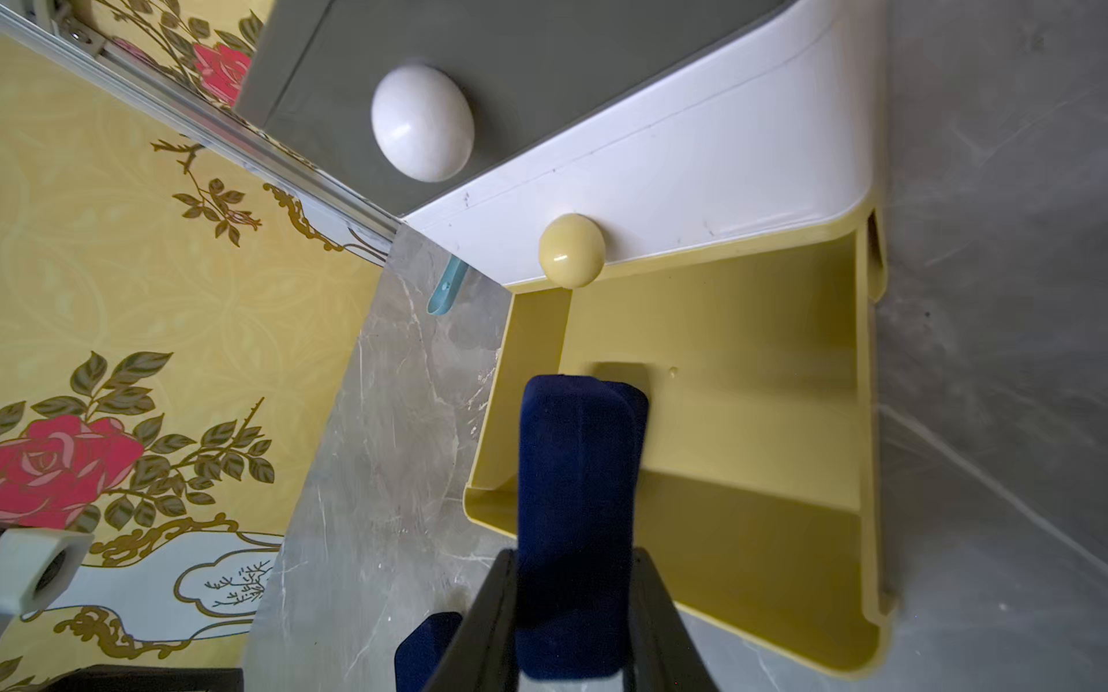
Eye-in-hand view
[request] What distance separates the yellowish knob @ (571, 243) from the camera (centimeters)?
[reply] Close to 15.4 cm.
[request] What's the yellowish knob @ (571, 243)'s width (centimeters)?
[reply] About 2.7 cm, judging by the image.
